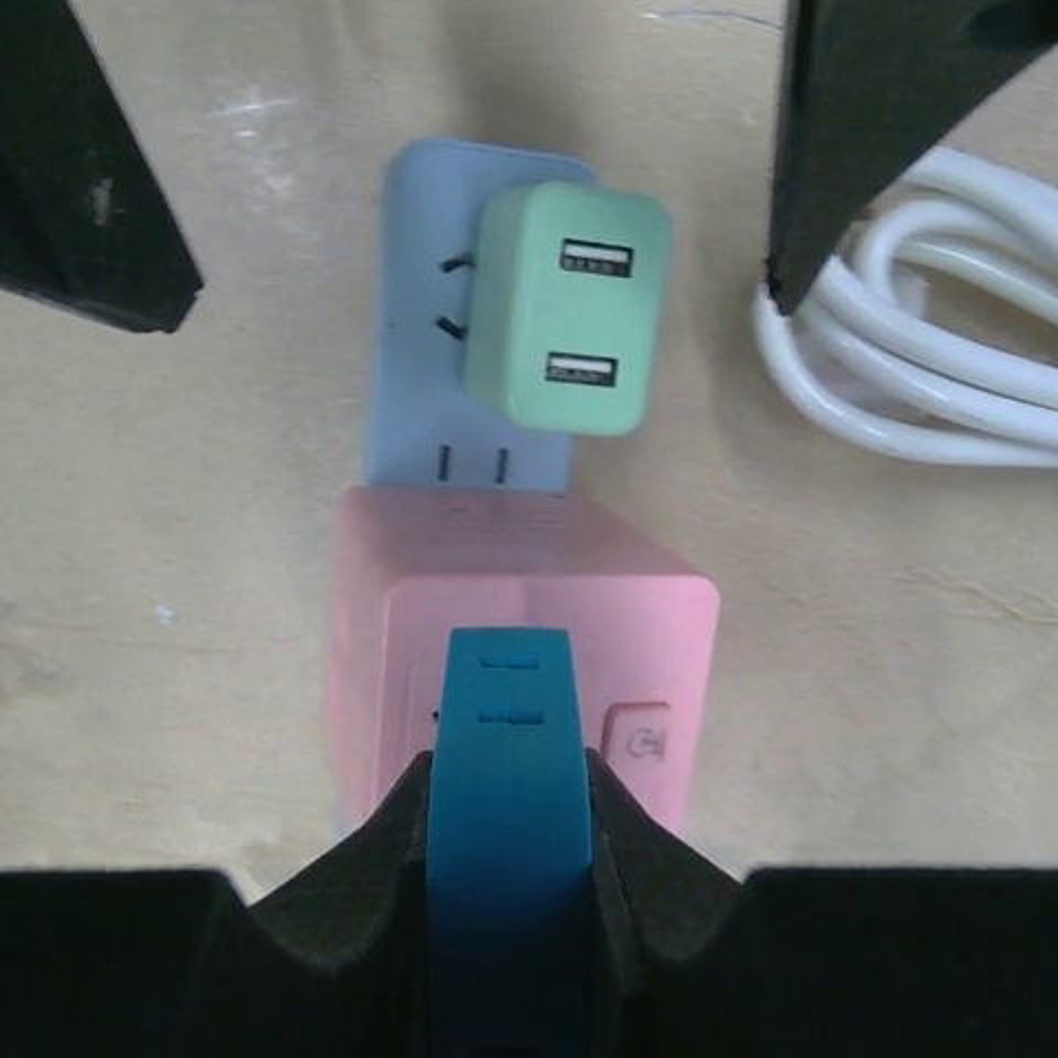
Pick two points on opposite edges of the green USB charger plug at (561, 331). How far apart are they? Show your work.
Real span ≈ 3.9 cm
Opposite edges: (550, 428), (580, 185)
Span in pixels = √((580 − 550)² + (428 − 185)²) = 245 px
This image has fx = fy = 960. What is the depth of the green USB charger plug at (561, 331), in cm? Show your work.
Depth = focal length × real span / span in pixels = 960 × 3.9 / 245 = 15.3 cm
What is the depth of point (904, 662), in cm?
23.3
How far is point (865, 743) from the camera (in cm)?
24.0
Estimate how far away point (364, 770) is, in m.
0.16
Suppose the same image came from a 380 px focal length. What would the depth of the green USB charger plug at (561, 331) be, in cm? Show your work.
Depth = focal length × real span / span in pixels = 380 × 3.9 / 245 = 6.0 cm
